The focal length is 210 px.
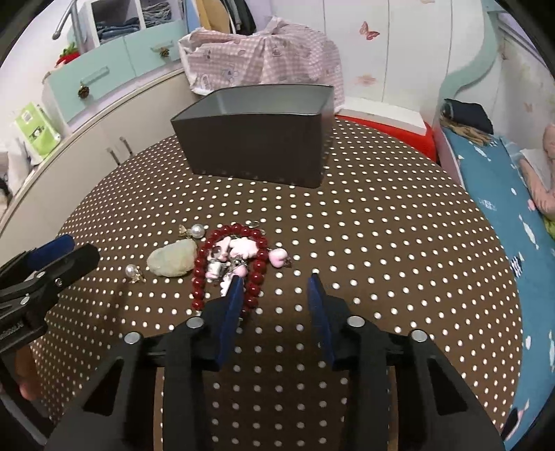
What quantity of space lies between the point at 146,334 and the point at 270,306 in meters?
0.092

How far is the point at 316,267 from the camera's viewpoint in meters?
0.138

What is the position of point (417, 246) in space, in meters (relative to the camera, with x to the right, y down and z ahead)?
(0.108, 0.011, 0.135)

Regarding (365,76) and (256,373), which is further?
(365,76)

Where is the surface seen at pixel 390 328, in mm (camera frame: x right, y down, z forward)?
(70, 58, 105)

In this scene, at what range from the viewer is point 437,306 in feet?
0.345

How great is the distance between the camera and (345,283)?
5.06 inches

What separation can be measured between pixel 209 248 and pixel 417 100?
61.40 inches

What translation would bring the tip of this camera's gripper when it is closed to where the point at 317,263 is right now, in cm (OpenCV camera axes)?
(2.8, -1.5, 1.1)

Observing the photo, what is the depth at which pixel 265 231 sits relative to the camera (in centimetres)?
16.2

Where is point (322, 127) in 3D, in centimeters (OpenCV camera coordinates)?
(3.6, -7.7, 14.3)

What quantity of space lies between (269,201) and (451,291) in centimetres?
16.3

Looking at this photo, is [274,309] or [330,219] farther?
[330,219]

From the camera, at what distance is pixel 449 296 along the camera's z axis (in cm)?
10.7

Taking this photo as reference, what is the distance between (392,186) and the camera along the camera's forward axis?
0.578 ft

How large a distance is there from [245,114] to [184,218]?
0.344 feet

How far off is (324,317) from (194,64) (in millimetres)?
1089

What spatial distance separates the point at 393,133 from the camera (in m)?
0.962

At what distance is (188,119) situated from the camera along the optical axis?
164mm

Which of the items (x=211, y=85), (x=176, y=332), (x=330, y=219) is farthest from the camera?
(x=211, y=85)

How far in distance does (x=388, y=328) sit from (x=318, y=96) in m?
0.221

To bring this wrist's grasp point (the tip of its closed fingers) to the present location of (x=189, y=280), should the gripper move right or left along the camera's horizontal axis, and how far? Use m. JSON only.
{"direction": "left", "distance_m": 0.062}

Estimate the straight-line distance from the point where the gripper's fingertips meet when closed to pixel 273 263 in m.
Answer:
0.017

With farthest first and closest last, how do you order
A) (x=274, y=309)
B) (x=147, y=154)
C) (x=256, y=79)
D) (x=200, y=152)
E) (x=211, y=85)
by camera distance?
(x=211, y=85), (x=256, y=79), (x=147, y=154), (x=200, y=152), (x=274, y=309)

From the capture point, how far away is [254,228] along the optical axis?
0.165m

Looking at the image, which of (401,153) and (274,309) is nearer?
(274,309)

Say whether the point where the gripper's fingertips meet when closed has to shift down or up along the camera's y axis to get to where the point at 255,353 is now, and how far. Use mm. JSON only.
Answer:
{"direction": "down", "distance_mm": 34}
